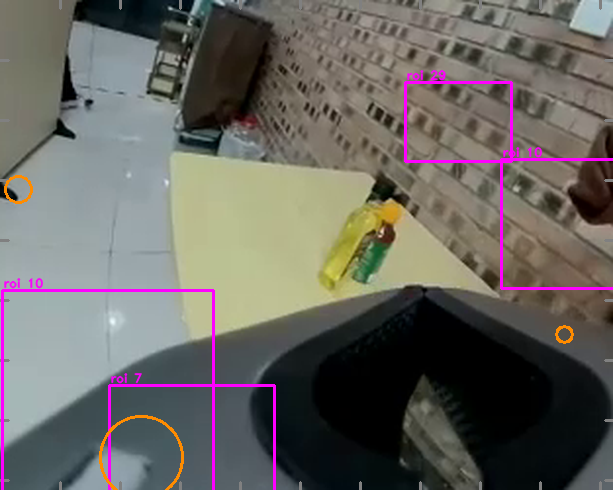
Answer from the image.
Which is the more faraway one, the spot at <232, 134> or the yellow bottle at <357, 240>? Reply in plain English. The spot at <232, 134>, I'd say.
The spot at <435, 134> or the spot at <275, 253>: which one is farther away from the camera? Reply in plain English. It's the spot at <435, 134>.
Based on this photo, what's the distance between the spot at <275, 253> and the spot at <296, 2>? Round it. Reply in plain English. Estimated: 189 centimeters.
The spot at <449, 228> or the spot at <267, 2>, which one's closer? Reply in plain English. Looks like the spot at <449, 228>.
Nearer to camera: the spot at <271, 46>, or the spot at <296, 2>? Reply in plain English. The spot at <296, 2> is the nearer one.
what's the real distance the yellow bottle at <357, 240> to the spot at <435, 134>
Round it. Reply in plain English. 48 centimeters or so.
